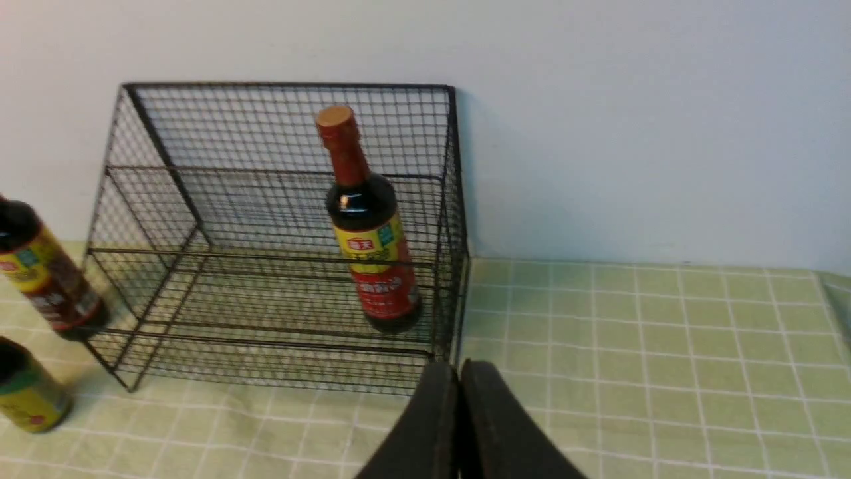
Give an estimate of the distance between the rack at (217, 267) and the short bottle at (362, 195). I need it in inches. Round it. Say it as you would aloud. Fifteen inches
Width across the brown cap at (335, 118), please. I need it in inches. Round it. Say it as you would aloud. One inch
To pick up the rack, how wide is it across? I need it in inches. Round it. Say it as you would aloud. Thirteen inches
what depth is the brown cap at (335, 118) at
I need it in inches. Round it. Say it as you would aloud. Nineteen inches
